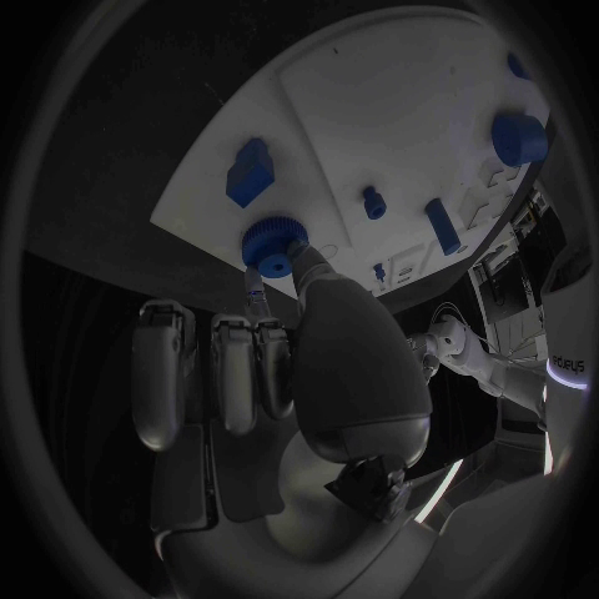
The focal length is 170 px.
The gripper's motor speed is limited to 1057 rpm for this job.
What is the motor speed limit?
1057 rpm
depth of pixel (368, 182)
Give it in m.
Around 0.093 metres
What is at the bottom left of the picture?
It is part of a robotic hand with curled grey fingers.
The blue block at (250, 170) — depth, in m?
Around 0.063 metres
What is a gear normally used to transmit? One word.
Motion
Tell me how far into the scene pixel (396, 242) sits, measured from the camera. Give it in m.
Around 0.181 metres
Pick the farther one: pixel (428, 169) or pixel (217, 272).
Pixel (217, 272)
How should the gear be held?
Pinch it gently by its rim between thumb and finger, keeping it level.
